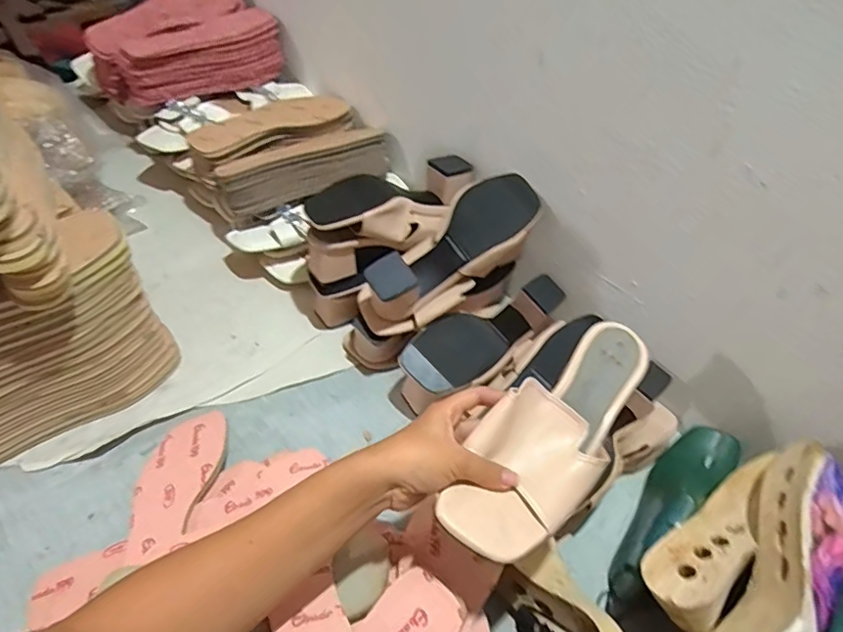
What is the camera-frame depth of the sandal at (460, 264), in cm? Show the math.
Opposite edges: (370, 331), (540, 197)
Real size across the view ≈ 24.7 cm
Size in pixels = √((540 - 370)² + (331 - 197)²) = 216 px
Focal length ≈ 550 px
Depth = focal length · real size / size in pixels = 550 · 24.7 / 216 = 62.9 cm
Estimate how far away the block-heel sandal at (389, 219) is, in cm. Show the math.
Opposite edges: (308, 251), (474, 168)
Real size across the view ≈ 23.4 cm
Size in pixels = √((474 - 308)² + (251 - 168)²) = 186 px
Depth = focal length · real size / size in pixels = 550 · 23.4 / 186 = 69.2 cm
